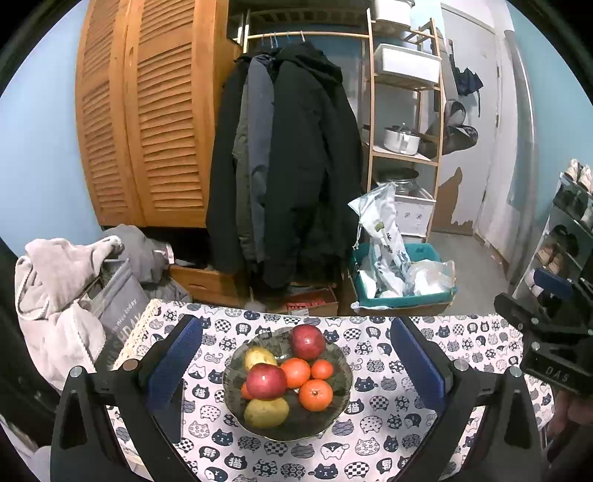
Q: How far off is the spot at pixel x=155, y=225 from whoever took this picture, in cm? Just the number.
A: 80.2
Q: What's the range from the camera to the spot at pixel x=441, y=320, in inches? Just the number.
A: 19.0
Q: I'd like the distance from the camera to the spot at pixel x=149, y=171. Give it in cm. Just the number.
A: 67.5
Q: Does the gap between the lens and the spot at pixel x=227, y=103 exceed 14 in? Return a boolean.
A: True
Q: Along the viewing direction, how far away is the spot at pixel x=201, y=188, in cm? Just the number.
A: 69.9
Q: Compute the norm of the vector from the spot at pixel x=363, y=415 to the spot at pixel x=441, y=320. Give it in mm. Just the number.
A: 329
